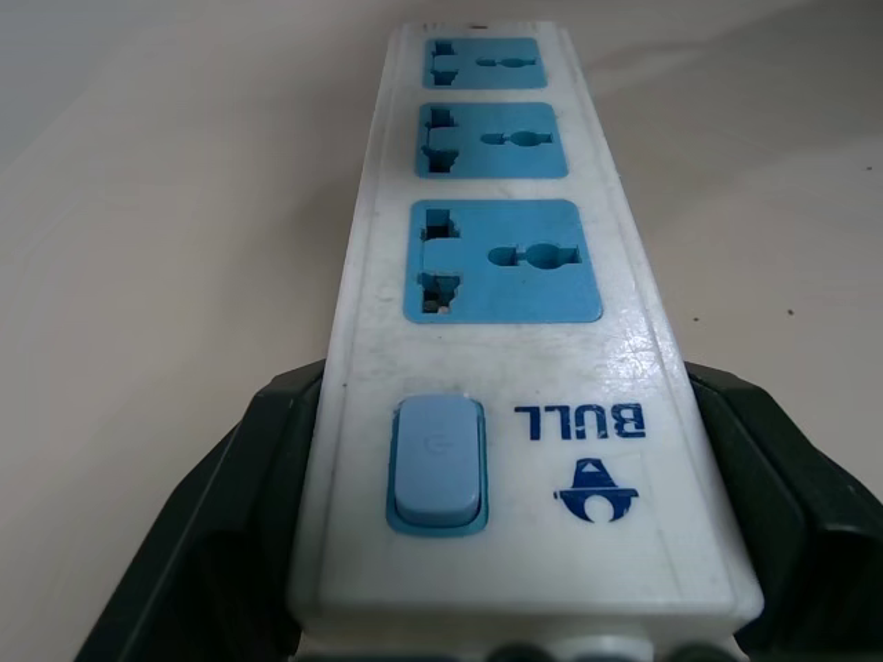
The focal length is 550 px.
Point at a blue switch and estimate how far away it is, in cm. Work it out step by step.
Position in the image: (438, 462)
Edge pixels: (437, 395), (437, 535)
Size in the image = 535 − 395 = 140 px
True size ≈ 1.8 cm
Depth = focal length × true size ÷ size in the image = 550 × 1.8 ÷ 140 = 7.1 cm
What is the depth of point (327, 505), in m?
0.07
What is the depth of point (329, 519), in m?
0.07
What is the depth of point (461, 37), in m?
0.16
